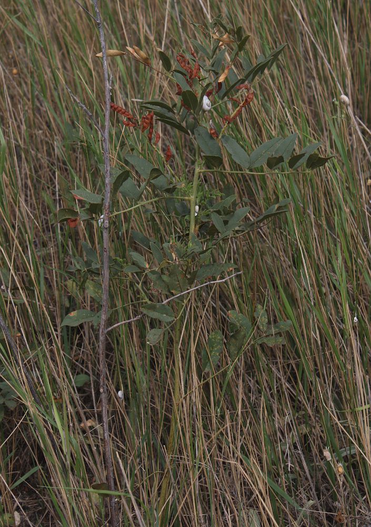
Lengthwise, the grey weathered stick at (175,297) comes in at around 15.3 cm.
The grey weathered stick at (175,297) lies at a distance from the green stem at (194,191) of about 11.5 cm.
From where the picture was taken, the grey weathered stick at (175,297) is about 88.3 cm away.
